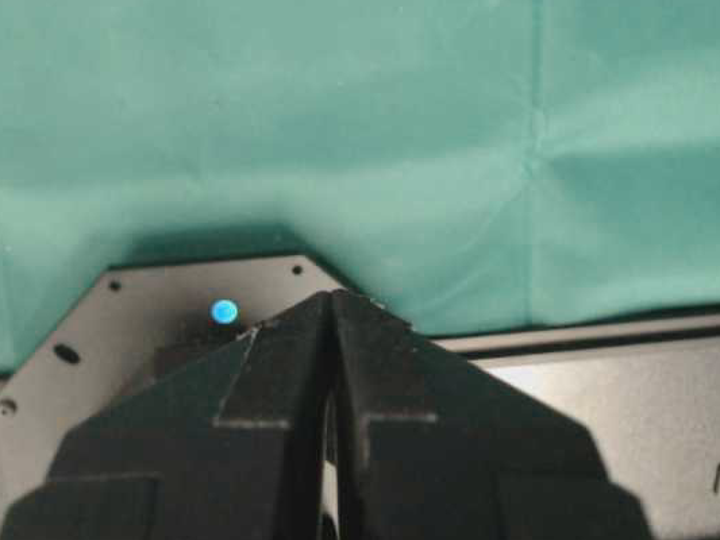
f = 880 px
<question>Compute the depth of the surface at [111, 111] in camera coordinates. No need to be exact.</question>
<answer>approx. 14 in</answer>
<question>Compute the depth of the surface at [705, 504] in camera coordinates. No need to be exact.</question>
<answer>approx. 20 in</answer>
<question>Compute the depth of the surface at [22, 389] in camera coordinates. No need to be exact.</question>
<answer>approx. 15 in</answer>
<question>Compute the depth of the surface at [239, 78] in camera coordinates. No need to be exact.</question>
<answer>approx. 14 in</answer>
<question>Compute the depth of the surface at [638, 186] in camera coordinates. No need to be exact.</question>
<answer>approx. 16 in</answer>
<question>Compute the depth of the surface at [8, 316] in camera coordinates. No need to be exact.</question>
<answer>approx. 15 in</answer>
